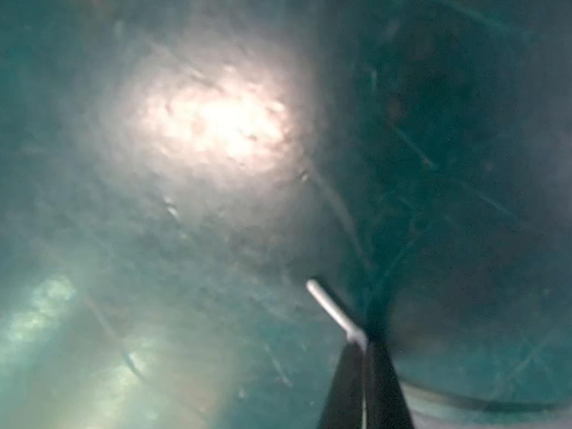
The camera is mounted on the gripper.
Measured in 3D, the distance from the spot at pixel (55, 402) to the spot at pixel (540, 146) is 0.176 m.
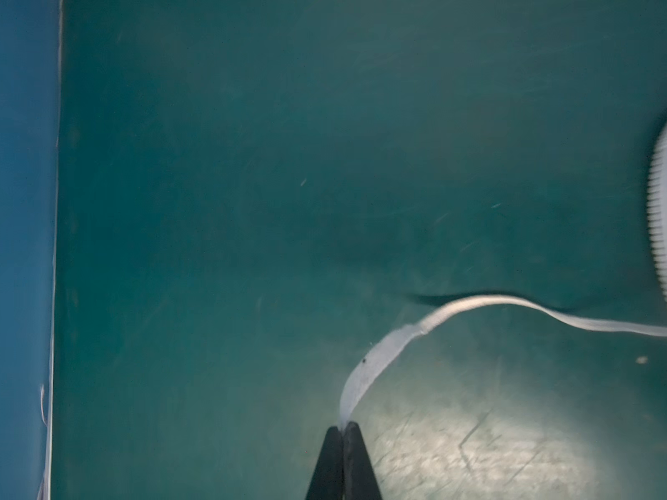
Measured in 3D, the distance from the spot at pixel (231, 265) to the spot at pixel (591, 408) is 0.301 m.
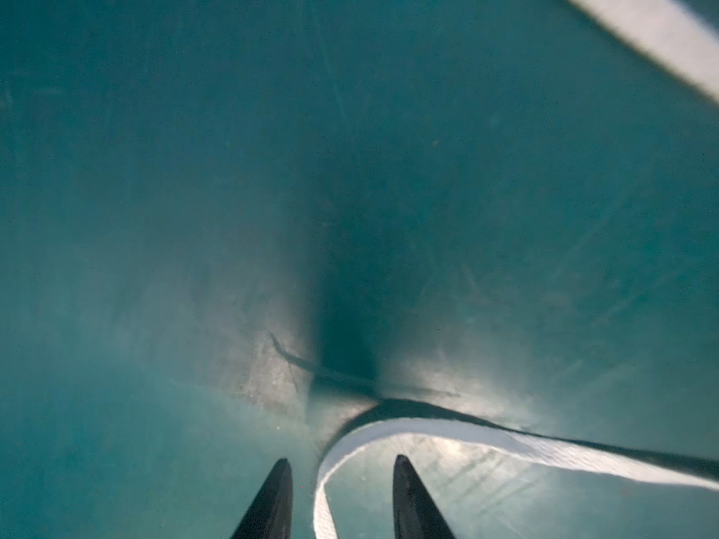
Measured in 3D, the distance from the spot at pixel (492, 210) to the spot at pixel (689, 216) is 0.053 m.
